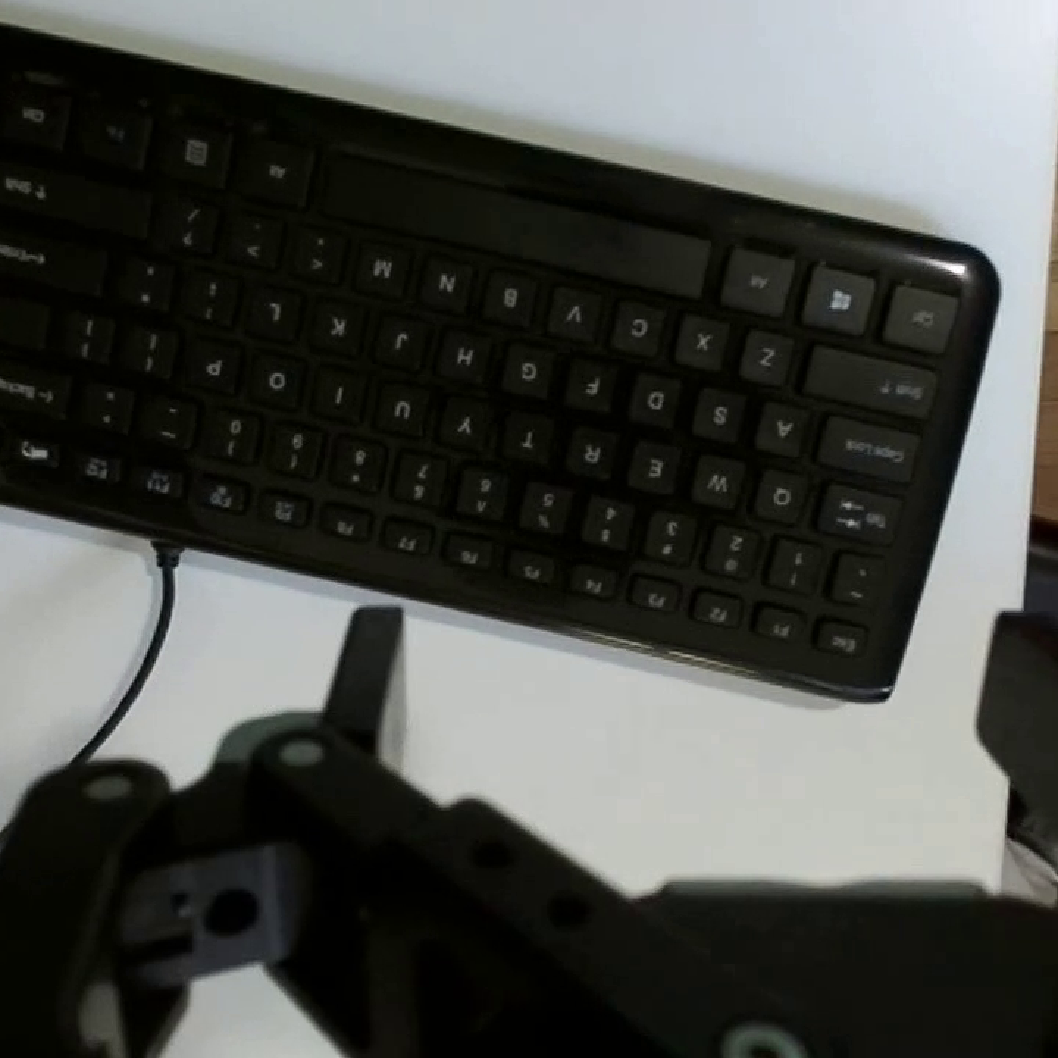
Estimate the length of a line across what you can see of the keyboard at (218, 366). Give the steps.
Real size: about 13.5 cm
Edges: (178, 542), (283, 88)
Apparent size = sqrt((283 - 178)^2 + (542 - 88)^2) = 466 px
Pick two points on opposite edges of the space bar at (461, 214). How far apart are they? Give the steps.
Real size: about 11.0 cm
Edges: (327, 183), (705, 270)
Apparent size = sqrt((705 - 327)^2 + (270 - 183)^2) = 388 px
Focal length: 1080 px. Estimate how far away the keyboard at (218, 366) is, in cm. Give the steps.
Depth = focal length * real size / apparent size = 1080 * 13.5 / 466 = 31.3 cm
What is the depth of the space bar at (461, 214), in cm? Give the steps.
Depth = focal length * real size / apparent size = 1080 * 11.0 / 388 = 30.6 cm
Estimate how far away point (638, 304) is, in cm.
30.6
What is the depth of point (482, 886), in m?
0.087
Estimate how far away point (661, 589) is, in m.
0.315
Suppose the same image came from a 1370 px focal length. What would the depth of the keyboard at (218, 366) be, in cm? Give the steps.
Depth = focal length * real size / apparent size = 1370 * 13.5 / 466 = 39.7 cm
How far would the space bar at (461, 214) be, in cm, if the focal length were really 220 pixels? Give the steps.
Depth = focal length * real size / apparent size = 220 * 11.0 / 388 = 6.2 cm
